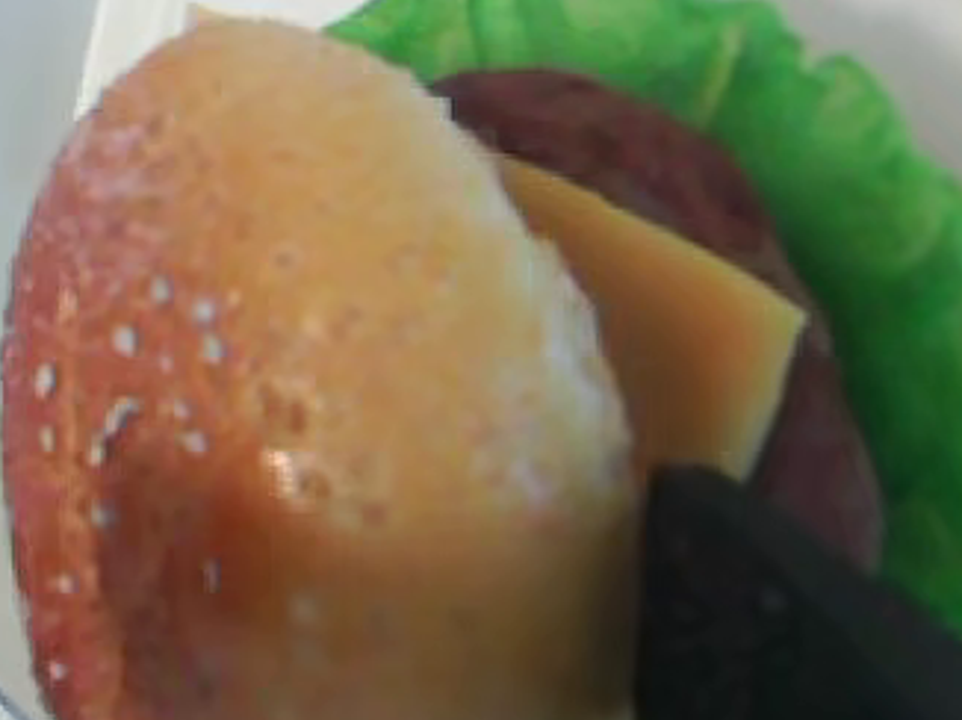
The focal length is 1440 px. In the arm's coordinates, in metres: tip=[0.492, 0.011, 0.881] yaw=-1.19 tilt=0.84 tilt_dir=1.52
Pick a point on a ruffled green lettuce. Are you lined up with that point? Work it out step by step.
Ruffled green lettuce: pixel (889, 237)
Spot straight below the gripper: (272, 559)
Error right in the picture ~ 0.025 m
Error up in the picture ~ 0.028 m
Picture right, in the arm's axes = (cos(yaw), sin(yaw)) = (cos(-1.19), sin(-1.19)) = (0.372, -0.928)
Picture up, in the arm's axes = (-sin(yaw), cos(yaw)) = (0.928, 0.372)
Move = error right * picture right + error up * picture up = 0.025 * (0.372, -0.928) + 0.028 * (0.928, 0.372) = (0.035, -0.013) m
New position = tip + move = (0.492, 0.011) + (0.035, -0.013) = (0.527, -0.002) m
Distance to move = sqrt(0.035**2 + (-0.013)**2) = 0.037 m
Lined up (within 0.02 m)? 0.037 >= 0.02, so no
